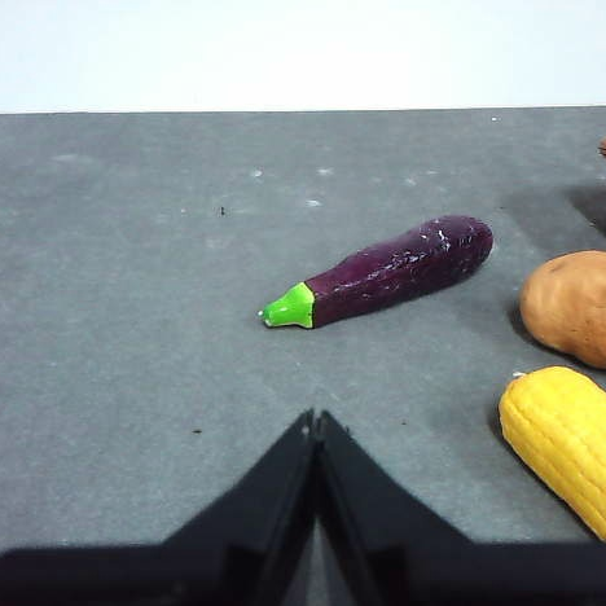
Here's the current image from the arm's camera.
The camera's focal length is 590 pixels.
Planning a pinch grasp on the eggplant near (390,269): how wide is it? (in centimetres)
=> 3.9 centimetres
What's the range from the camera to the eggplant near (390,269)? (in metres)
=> 0.357 metres
